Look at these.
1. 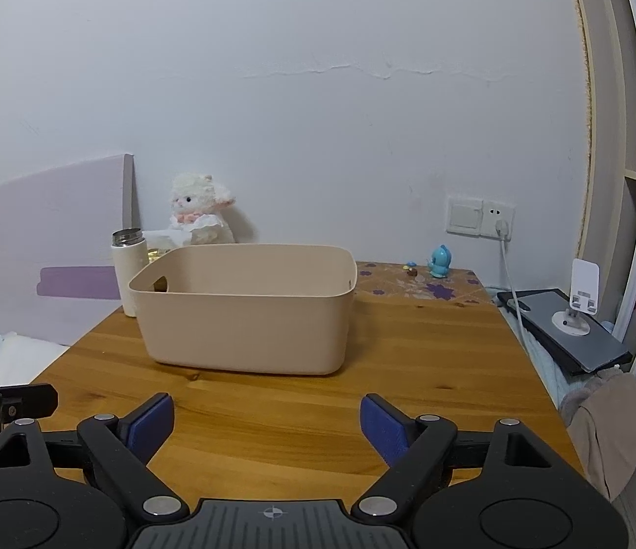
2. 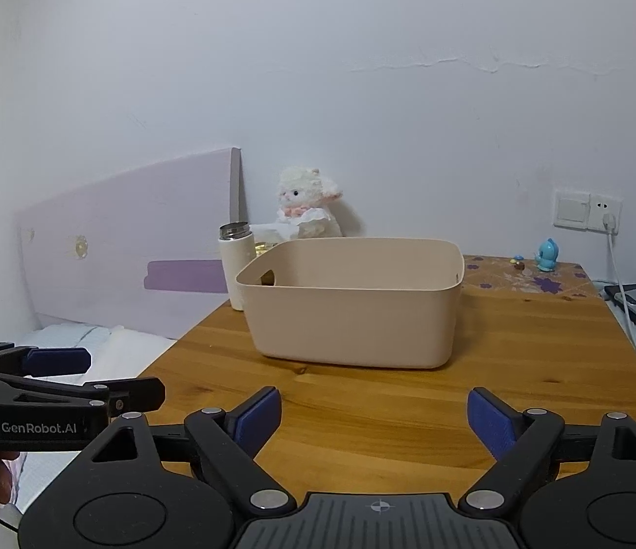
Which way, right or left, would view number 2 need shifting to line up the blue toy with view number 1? left
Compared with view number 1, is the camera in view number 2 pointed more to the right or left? left
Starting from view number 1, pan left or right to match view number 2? left
